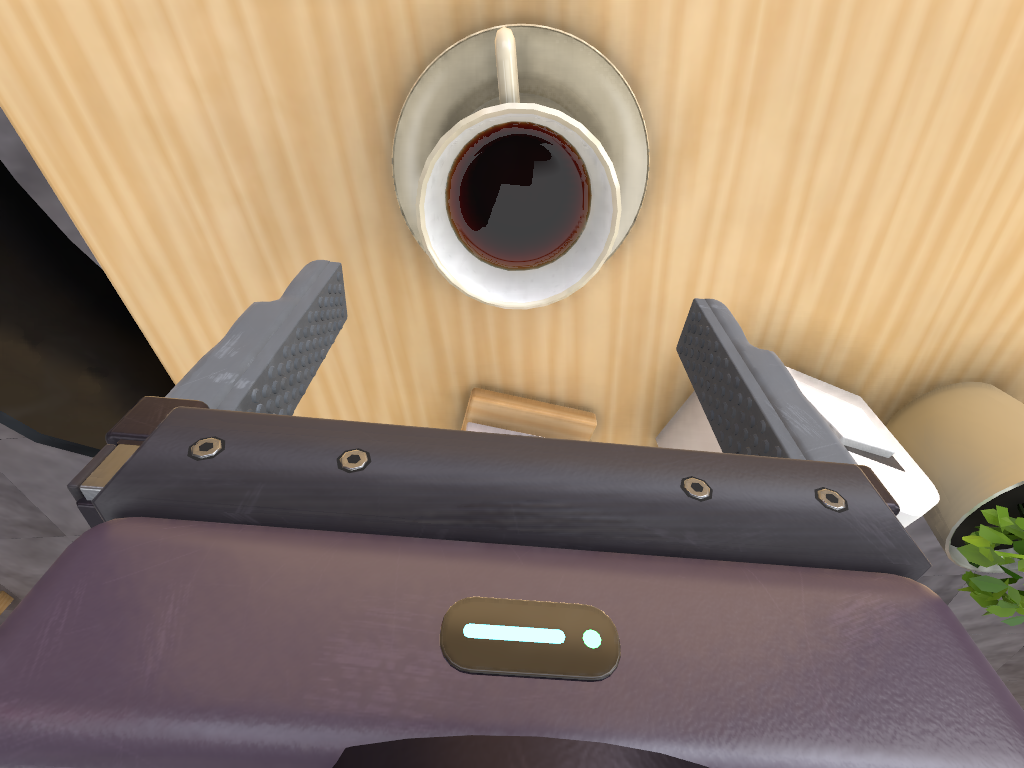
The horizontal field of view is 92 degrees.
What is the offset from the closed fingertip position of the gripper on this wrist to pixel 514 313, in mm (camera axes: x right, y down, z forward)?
(0, -23, 178)

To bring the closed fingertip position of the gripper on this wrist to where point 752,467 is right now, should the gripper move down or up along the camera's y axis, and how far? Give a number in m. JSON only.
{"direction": "down", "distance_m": 0.038}

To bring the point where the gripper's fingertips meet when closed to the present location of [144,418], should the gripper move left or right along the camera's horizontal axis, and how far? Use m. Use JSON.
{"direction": "left", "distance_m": 0.066}

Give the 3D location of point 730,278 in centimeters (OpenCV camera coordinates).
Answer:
(14.2, -6.9, 32.2)

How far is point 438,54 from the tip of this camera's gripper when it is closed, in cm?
17.2

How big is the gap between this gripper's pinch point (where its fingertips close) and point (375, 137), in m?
0.18

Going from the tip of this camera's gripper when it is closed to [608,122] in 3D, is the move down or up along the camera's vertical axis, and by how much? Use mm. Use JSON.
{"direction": "up", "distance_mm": 110}

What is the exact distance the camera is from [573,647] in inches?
2.04

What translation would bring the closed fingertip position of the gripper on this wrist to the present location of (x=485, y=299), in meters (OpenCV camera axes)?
(-0.015, -0.018, 0.090)

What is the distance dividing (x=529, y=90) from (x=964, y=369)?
0.37 m

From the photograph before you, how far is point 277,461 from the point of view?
0.07m

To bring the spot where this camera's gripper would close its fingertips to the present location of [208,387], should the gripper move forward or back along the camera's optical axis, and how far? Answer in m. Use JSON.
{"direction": "back", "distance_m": 0.063}

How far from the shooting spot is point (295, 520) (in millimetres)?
63

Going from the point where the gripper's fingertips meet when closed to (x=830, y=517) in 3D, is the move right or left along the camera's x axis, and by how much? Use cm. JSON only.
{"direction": "right", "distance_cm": 4.4}

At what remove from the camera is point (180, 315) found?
13.57 inches

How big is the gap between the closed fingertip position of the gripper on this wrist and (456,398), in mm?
231

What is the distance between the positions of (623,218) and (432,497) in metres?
0.26

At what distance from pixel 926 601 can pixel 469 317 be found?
0.30 m

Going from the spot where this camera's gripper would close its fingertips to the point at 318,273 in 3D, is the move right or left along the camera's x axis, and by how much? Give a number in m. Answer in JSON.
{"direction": "left", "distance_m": 0.058}

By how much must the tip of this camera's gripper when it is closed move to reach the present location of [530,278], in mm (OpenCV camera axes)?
(8, -31, 102)
